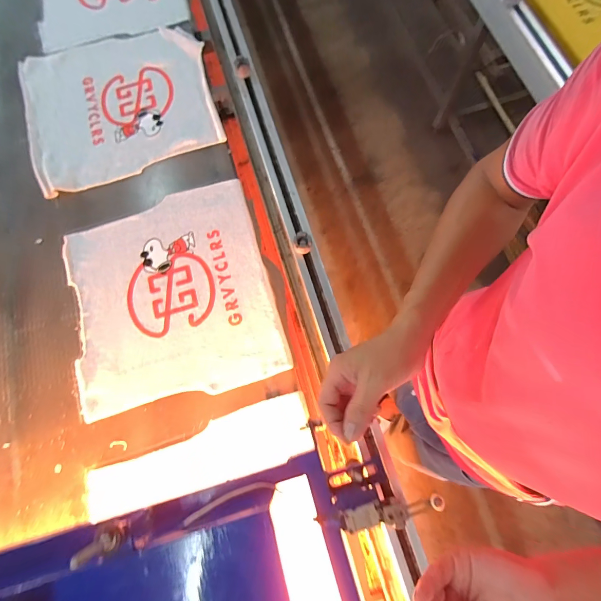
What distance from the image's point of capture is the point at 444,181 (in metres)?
1.499

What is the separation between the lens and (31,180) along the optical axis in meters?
0.765

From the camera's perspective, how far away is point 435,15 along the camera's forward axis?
1.586 metres

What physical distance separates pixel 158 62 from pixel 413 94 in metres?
1.287

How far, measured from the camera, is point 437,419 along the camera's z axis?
52.7cm

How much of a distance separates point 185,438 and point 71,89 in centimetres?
91.5

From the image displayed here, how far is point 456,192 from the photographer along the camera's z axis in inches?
15.41

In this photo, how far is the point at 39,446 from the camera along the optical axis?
618 mm

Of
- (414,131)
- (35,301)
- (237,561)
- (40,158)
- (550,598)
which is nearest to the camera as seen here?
(550,598)

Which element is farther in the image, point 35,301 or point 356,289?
point 356,289

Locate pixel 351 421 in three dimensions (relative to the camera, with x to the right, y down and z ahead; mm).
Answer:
(50, 118, 314)

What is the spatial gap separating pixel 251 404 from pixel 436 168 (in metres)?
1.415

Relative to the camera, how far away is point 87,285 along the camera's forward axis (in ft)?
2.285

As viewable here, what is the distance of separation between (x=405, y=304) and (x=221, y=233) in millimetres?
490

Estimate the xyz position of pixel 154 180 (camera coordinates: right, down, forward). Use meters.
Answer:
(-0.345, -0.284, 0.766)

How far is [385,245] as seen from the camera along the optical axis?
1.485 meters

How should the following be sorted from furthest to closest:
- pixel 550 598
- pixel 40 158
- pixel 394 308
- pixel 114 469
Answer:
pixel 394 308, pixel 40 158, pixel 114 469, pixel 550 598

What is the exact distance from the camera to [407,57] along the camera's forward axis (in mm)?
1712

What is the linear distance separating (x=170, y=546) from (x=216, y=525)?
0.216ft

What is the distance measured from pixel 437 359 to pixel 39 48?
4.061ft

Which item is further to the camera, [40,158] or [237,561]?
[40,158]

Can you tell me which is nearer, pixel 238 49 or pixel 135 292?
pixel 135 292

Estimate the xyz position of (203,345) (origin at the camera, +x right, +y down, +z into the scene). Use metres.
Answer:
(-0.198, 0.092, 0.660)
